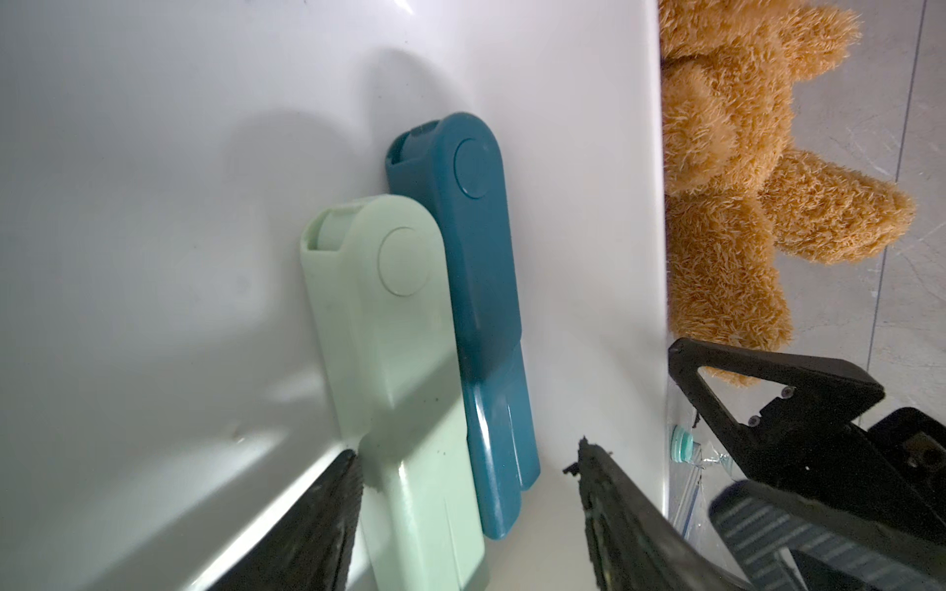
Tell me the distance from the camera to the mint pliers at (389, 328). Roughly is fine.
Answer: Approximately 0.08 m.
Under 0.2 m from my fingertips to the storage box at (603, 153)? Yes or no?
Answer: Yes.
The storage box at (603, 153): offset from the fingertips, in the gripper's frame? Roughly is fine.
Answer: Right by 0.04 m, up by 0.08 m, forward by 0.04 m.
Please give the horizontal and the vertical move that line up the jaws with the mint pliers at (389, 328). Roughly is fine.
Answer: Left by 0.02 m, up by 0.04 m.
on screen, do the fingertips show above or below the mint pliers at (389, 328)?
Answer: Below.
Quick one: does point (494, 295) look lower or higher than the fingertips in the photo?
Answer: Higher.
